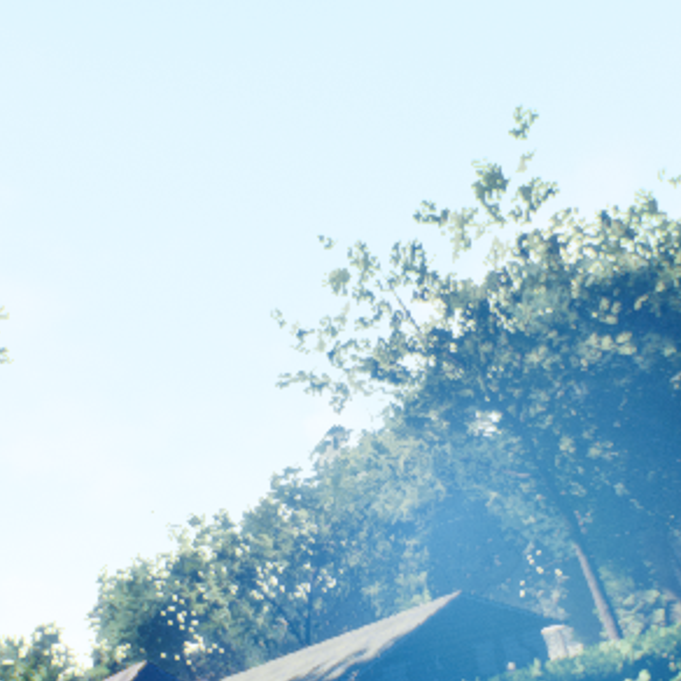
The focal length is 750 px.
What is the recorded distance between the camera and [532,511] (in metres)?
75.0

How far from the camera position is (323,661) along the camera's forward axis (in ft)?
101

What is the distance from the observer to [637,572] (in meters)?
65.2

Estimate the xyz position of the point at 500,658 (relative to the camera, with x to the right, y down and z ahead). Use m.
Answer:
(6.90, 13.78, 29.76)

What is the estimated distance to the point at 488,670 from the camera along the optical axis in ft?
95.4

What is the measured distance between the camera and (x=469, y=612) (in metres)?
30.2

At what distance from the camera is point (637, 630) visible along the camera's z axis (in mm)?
61319

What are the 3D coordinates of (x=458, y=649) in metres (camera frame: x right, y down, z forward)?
(4.90, 12.87, 28.75)

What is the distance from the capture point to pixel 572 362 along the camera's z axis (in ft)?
105

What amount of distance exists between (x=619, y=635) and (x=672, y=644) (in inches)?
385

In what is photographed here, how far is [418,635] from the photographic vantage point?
27992 millimetres

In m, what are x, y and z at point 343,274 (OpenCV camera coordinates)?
(0.29, -2.75, 37.19)

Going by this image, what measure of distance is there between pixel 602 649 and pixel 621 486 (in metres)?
37.2

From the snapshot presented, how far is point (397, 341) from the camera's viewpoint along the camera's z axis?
35.8 m
